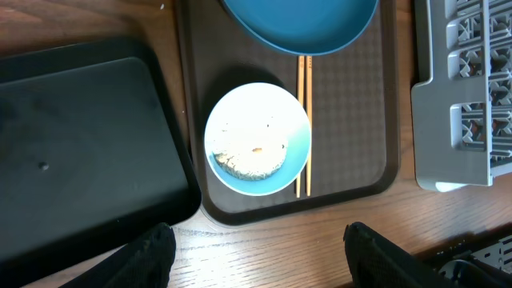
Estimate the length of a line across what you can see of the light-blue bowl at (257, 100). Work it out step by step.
True size ≈ 12.2 cm
Opposite edges: (257, 83), (257, 195)
Size in the image = 195 - 83 = 112 px
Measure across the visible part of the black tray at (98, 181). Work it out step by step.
True size ≈ 19.6 cm
Opposite edges: (42, 51), (104, 251)
Size in the image = √((104 - 42)² + (251 - 51)²) = 209 px
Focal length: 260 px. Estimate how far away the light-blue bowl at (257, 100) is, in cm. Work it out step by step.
Distance from the camera = focal length · true size / size in the image = 260 · 12.2 / 112 = 28.3 cm
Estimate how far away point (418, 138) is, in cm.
40.9
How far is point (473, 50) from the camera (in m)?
0.32
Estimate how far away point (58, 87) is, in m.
0.26
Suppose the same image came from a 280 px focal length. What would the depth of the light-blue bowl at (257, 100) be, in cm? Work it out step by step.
Distance from the camera = focal length · true size / size in the image = 280 · 12.2 / 112 = 30.5 cm
